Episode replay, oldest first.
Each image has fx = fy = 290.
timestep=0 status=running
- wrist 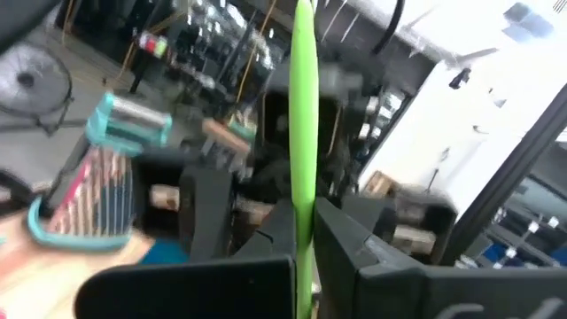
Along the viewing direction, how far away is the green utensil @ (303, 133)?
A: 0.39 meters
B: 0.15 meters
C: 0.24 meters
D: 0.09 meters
D: 0.09 meters
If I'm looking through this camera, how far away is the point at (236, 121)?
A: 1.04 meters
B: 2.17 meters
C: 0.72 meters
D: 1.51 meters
B: 2.17 meters
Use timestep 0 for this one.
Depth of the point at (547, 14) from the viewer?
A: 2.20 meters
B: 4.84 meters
A: 2.20 meters
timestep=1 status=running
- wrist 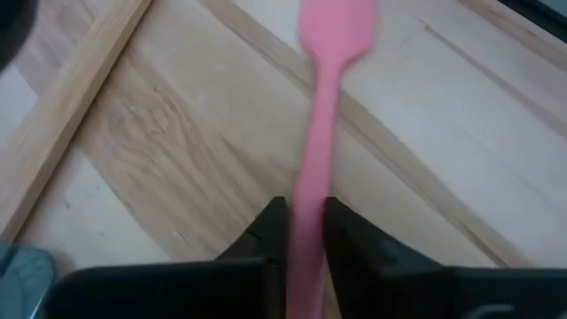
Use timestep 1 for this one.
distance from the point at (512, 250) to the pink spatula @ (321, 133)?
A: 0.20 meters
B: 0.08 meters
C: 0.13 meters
B: 0.08 meters
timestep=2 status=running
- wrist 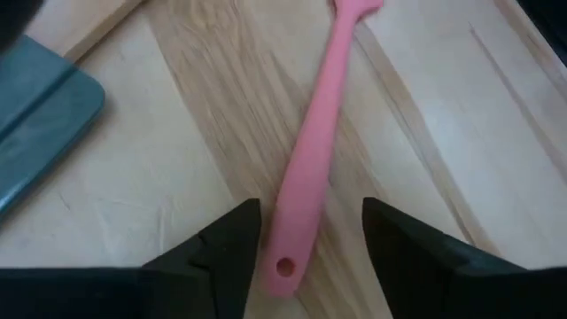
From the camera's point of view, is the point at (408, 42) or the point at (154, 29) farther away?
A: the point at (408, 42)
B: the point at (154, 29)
A: the point at (408, 42)
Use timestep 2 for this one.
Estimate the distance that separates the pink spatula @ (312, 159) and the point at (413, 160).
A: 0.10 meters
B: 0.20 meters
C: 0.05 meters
C: 0.05 meters
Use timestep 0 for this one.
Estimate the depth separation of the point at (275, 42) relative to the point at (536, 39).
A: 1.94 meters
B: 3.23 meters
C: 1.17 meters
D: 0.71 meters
A: 1.94 meters
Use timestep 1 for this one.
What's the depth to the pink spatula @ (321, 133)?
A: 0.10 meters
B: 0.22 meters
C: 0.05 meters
A: 0.10 meters
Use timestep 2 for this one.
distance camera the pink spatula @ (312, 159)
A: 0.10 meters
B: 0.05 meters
A: 0.10 meters
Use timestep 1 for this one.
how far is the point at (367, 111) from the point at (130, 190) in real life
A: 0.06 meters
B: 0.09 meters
B: 0.09 meters
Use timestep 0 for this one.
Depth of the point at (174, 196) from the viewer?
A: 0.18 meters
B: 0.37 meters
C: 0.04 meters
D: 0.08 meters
A: 0.18 meters
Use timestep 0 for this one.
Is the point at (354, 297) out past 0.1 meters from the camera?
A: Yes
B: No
B: No
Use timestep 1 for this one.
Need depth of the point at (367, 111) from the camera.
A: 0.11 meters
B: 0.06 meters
A: 0.11 meters
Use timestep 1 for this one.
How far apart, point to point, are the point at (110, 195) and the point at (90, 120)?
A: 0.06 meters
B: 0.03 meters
B: 0.03 meters
